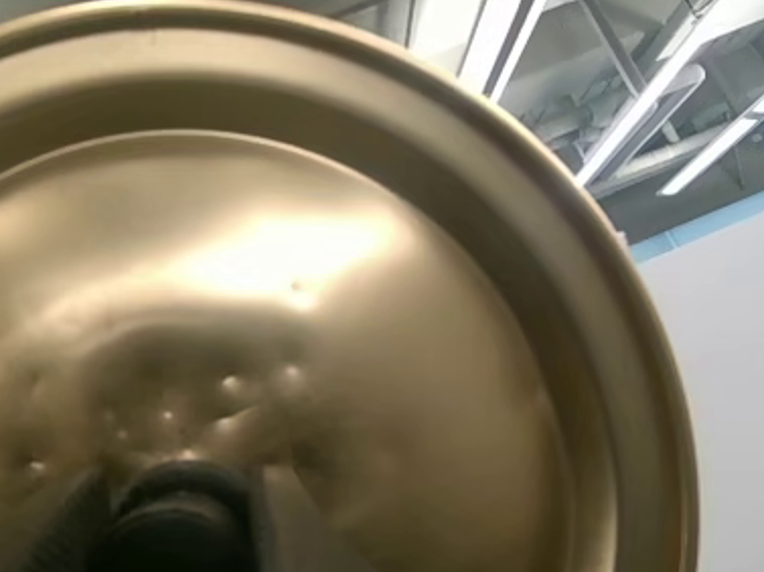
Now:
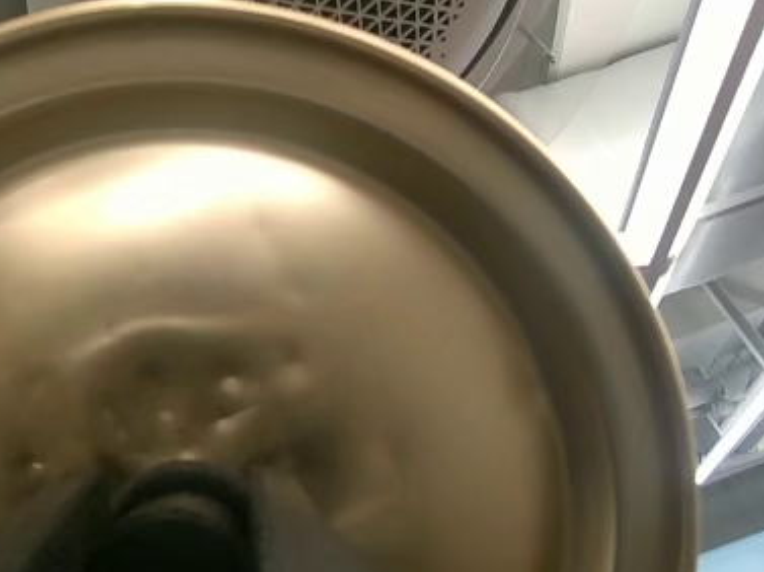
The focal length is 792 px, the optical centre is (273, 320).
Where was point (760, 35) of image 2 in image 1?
out of view
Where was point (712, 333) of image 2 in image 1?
[587, 59]
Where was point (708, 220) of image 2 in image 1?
out of view
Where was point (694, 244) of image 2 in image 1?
out of view
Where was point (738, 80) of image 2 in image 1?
out of view
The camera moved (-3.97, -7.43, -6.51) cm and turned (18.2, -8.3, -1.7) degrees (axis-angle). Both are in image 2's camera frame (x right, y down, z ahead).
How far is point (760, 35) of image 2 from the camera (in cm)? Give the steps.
Same point in image 1: out of view, so can't triangulate
Depth ≈ 140.4 cm
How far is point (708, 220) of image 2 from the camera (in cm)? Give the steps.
Same point in image 1: out of view, so can't triangulate
Depth ≈ 238.4 cm
